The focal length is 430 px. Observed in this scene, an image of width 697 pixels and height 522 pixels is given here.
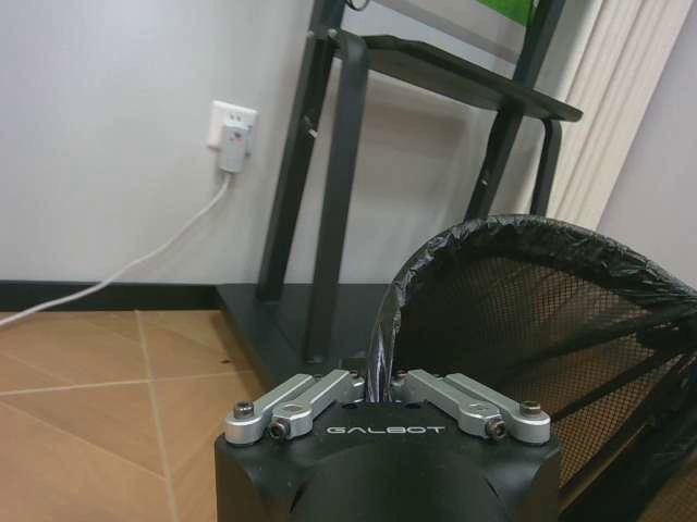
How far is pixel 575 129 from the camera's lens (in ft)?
3.49

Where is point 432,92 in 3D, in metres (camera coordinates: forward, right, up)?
(1.000, 0.195, 0.409)

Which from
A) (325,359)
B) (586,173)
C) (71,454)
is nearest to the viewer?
(71,454)

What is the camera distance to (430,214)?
1.15 metres

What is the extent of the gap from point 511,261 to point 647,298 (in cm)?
7.9

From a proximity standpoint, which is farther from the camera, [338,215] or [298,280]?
[298,280]

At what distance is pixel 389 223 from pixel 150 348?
62.1 centimetres

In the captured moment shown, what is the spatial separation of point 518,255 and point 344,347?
546 mm

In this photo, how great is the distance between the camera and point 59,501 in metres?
0.47

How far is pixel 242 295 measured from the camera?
85.7cm

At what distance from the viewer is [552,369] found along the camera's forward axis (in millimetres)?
266

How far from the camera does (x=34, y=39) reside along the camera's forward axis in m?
0.64

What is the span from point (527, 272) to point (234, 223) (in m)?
0.73

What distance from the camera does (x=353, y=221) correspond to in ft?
3.42

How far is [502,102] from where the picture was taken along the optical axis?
2.778ft

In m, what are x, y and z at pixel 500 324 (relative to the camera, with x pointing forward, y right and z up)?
(0.268, 0.095, -0.036)

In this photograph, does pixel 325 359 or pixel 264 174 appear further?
pixel 264 174

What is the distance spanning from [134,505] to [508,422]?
51.7 cm

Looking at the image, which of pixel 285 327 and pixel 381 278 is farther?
pixel 381 278

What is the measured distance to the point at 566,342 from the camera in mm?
264

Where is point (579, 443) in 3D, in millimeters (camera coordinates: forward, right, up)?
(255, 138, -106)

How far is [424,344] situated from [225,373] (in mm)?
585

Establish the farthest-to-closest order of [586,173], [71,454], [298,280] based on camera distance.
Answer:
1. [586,173]
2. [298,280]
3. [71,454]
